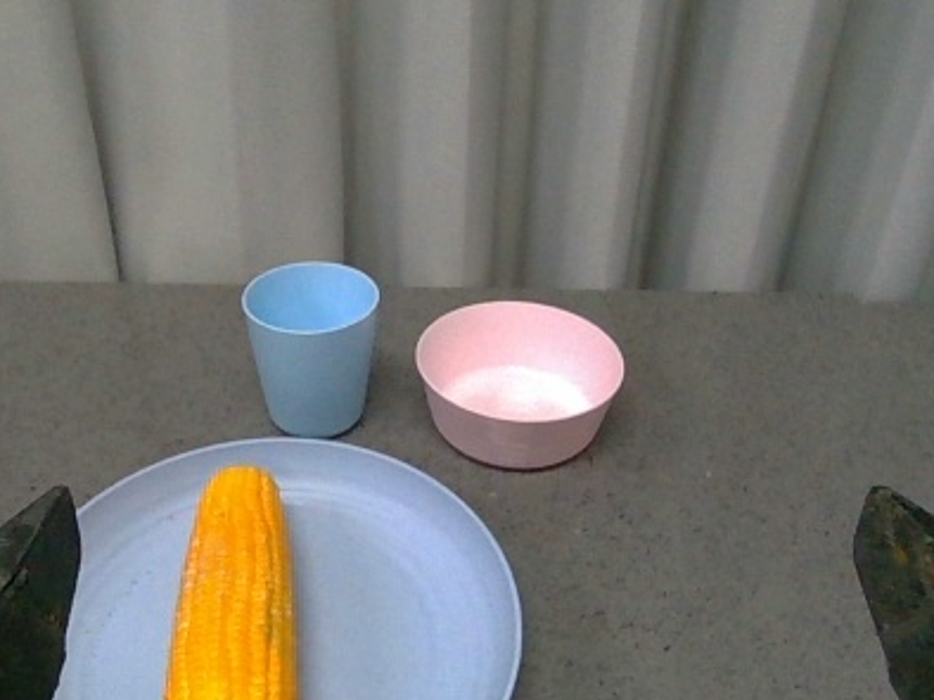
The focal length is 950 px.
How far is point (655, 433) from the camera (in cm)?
55.3
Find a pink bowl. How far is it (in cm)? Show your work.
Position in the image: (520, 376)
Opposite edges: (425, 385), (619, 385)
Size in pixels = 619 - 425 = 194 px
Actual size ≈ 11.2 cm
Distance from the camera = focal length × actual size / size in pixels = 950 × 11.2 / 194 = 54.8 cm
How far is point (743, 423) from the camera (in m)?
0.56
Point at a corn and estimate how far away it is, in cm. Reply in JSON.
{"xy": [231, 689], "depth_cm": 34.8}
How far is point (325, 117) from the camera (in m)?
0.65
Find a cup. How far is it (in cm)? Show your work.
Position in the image: (309, 312)
Opposite edges: (252, 348), (370, 348)
Size in pixels = 370 - 252 = 118 px
Actual size ≈ 6.5 cm
Distance from the camera = focal length × actual size / size in pixels = 950 × 6.5 / 118 = 52.3 cm
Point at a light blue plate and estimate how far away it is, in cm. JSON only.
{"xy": [408, 618], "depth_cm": 43.2}
